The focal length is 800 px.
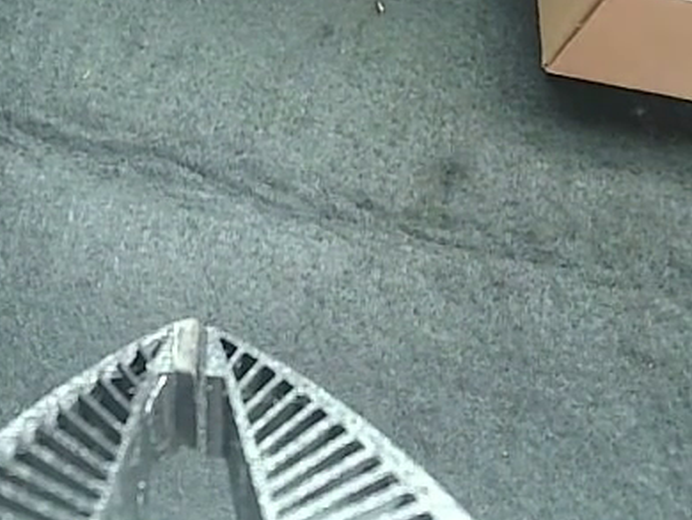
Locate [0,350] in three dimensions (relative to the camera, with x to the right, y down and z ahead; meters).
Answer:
(-0.075, 0.020, 0.170)

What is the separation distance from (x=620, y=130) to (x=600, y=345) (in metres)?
0.071

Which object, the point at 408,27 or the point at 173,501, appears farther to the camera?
the point at 408,27

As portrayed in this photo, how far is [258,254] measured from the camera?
19.6cm

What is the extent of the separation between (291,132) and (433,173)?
0.132 feet

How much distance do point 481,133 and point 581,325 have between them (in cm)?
5.8

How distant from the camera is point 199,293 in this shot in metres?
0.188

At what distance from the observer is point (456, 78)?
0.237 meters

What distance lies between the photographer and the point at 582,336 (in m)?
0.218

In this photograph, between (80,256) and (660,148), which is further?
(660,148)

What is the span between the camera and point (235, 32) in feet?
0.727

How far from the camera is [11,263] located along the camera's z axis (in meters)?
0.178

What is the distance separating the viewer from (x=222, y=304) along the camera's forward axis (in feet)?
0.619

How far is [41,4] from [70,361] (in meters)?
0.099

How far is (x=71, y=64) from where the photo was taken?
0.661 feet

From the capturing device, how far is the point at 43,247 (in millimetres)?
180

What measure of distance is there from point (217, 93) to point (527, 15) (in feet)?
0.355

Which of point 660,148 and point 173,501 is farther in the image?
point 660,148

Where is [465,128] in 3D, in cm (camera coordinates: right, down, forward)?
(3.4, -3.7, 23.1)

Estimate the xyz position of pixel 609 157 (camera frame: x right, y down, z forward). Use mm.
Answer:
(77, -30, 246)

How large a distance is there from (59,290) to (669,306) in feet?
0.527
